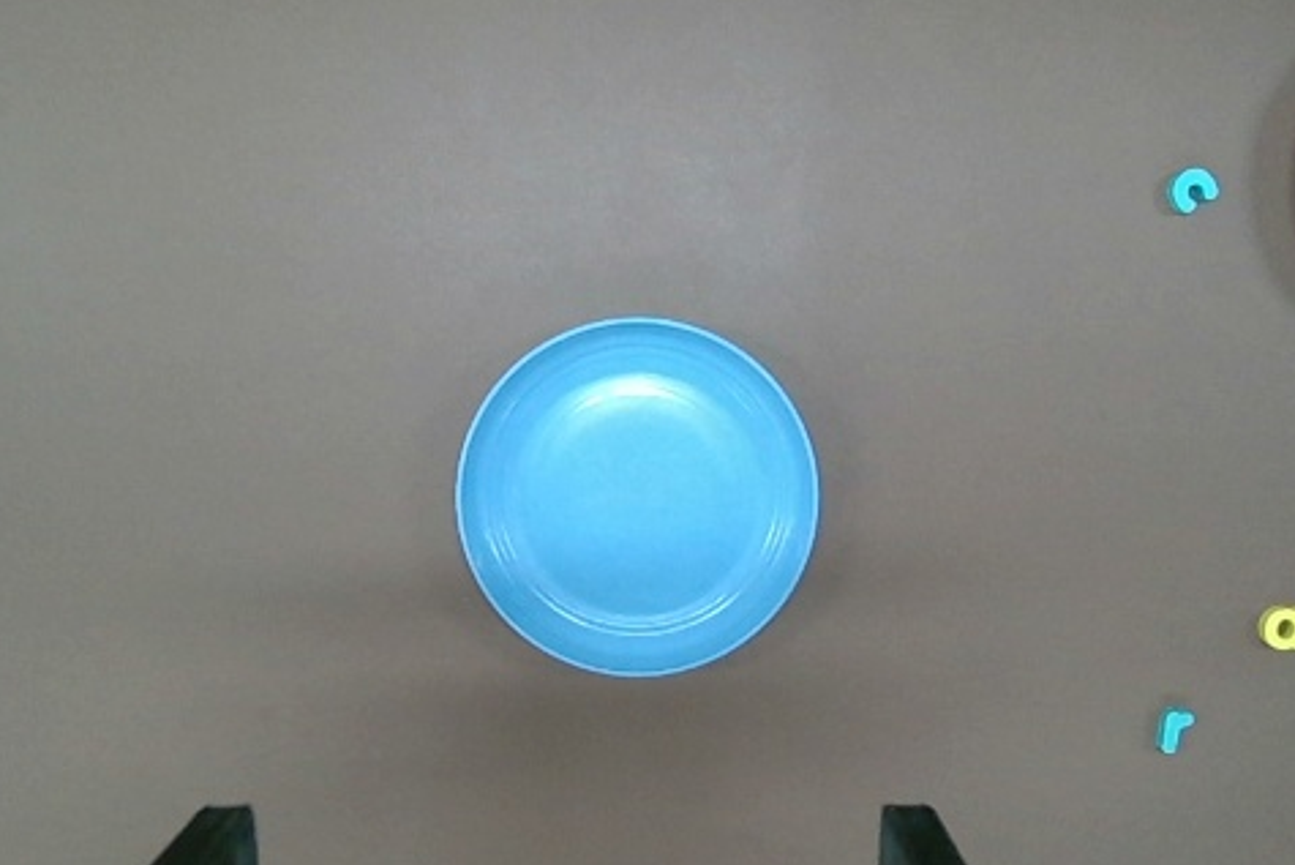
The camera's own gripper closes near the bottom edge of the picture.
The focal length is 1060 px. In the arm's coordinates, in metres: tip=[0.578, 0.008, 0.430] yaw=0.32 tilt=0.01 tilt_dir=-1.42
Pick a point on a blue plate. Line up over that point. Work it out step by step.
Blue plate: at (639, 470)
Going straight down, the gripper lands at: (623, 461)
Error right in the image ≈ 0.009 m
Error up in the image ≈ -0.005 m
Image right, in the arm's axes = (cos(yaw), sin(yaw)) = (cos(0.32), sin(0.32)) = (0.949, 0.315)
Image up, in the arm's axes = (-sin(yaw), cos(yaw)) = (-0.315, 0.949)
Move = error right * image right + error up * image up = 0.009 * (0.949, 0.315) + (-0.005) * (-0.315, 0.949) = (0.010, -0.002) m
Goal = tip + move = (0.578, 0.008) + (0.010, -0.002) = (0.588, 0.006) m
Length of the move = sqrt(0.010^2 + (-0.002)^2) = 0.010 m
Already lined up (within 0.02 m)? 0.010 < 0.02, so yes
